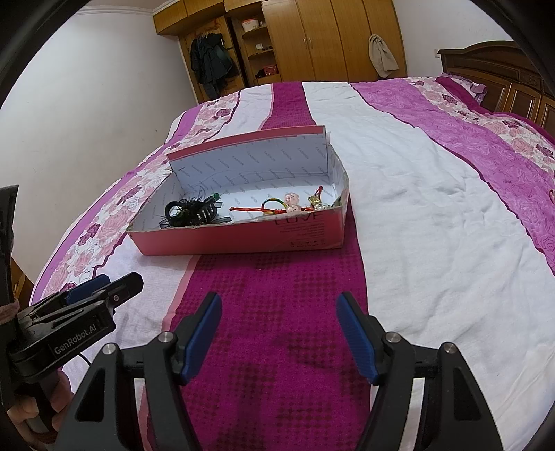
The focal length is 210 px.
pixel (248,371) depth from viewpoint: 5.3 in
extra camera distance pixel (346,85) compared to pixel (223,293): 28.8 in
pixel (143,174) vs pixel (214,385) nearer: pixel (214,385)
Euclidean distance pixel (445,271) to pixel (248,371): 7.5 in
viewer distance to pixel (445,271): 5.9 in
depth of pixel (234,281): 7.9 in
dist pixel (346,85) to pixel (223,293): 49.6 in
